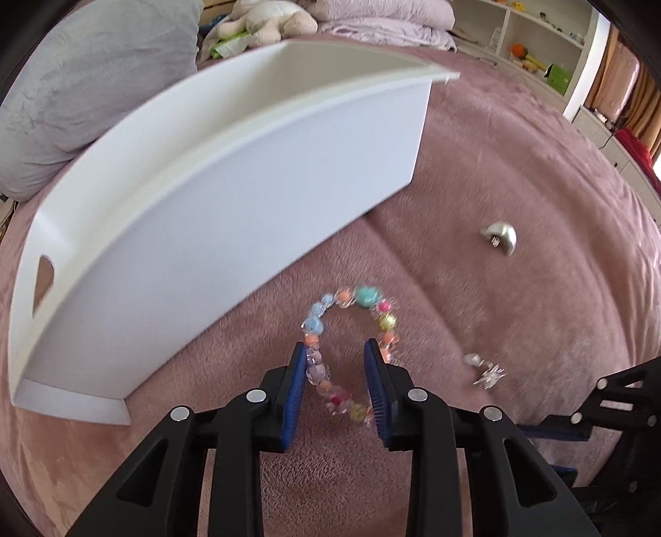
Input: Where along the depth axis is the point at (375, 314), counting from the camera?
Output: 141 millimetres
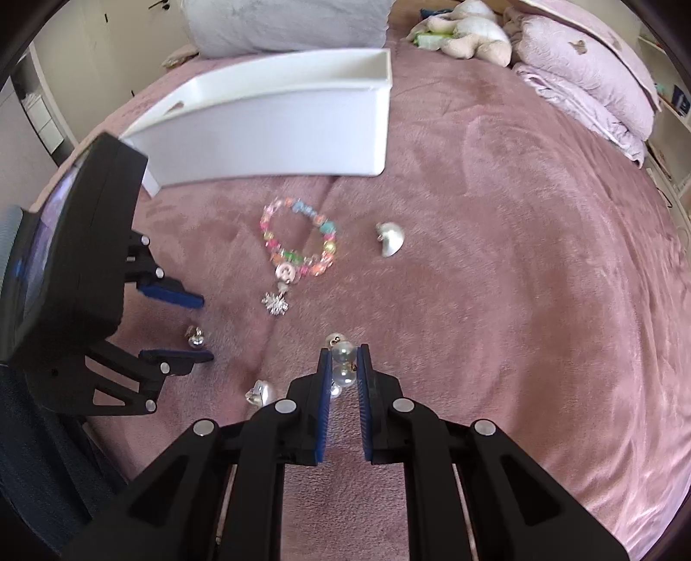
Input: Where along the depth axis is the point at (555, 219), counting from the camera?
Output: 197 millimetres
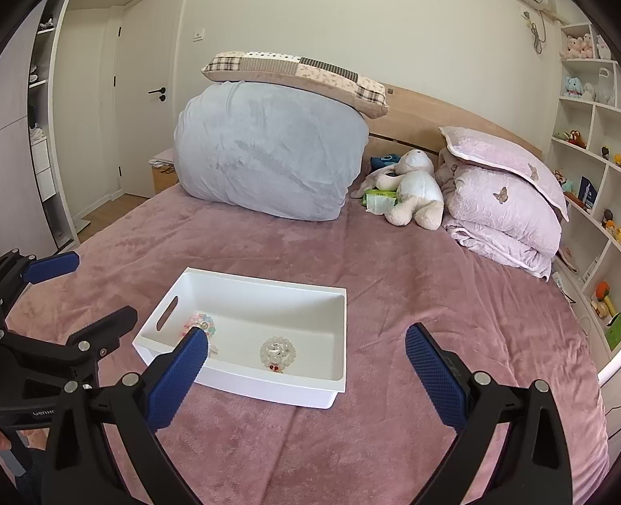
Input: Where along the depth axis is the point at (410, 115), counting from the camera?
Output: 1049 millimetres
